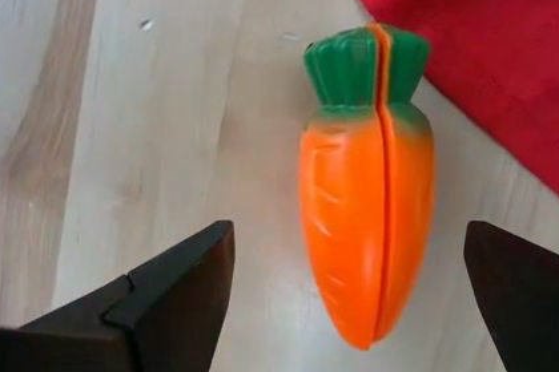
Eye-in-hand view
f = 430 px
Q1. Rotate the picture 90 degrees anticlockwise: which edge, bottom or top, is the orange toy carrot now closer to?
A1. Top.

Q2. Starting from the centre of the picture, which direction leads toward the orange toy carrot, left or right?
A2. Right.

